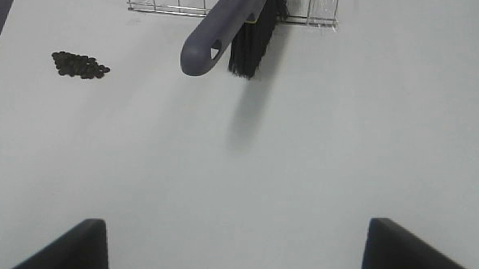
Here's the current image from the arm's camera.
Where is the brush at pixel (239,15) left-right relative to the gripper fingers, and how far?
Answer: Right 0.011 m.
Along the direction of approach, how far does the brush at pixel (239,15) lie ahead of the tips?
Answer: Around 0.314 m.
